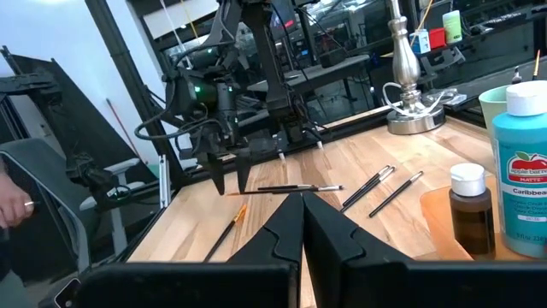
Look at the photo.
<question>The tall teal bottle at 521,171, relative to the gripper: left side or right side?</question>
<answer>right</answer>
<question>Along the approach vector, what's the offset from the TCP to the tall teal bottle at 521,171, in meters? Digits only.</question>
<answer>0.119</answer>
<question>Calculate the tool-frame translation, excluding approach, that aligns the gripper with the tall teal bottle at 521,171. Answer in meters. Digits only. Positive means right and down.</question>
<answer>(0.196, 0.041)</answer>
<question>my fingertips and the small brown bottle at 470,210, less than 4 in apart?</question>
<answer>no</answer>
